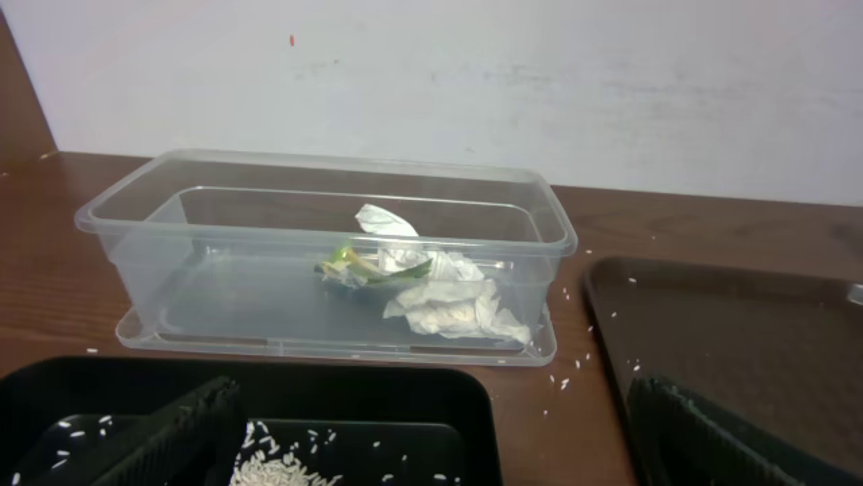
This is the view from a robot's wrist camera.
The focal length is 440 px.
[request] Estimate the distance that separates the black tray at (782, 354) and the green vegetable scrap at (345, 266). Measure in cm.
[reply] 35.5
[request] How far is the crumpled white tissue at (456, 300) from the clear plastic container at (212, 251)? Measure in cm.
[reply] 16.3
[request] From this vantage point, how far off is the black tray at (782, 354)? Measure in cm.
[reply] 35.2
